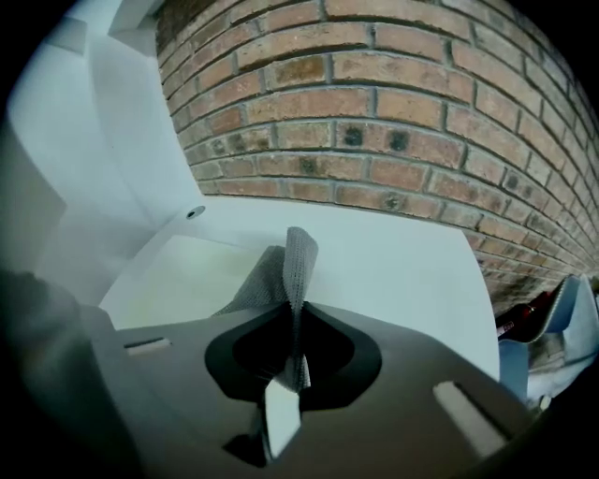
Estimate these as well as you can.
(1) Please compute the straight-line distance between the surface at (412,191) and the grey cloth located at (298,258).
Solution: ~27.3 centimeters
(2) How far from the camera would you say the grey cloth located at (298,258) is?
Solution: ~11.1 centimeters
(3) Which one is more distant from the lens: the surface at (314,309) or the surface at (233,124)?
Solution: the surface at (233,124)
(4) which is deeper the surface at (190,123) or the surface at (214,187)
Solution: the surface at (214,187)
